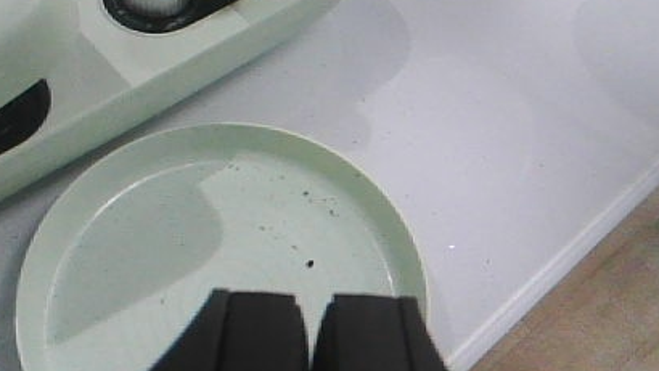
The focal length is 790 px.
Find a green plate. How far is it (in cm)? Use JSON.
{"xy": [193, 211], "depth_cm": 39.7}
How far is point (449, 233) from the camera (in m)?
0.415
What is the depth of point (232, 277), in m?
0.381
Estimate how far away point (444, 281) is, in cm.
39.9
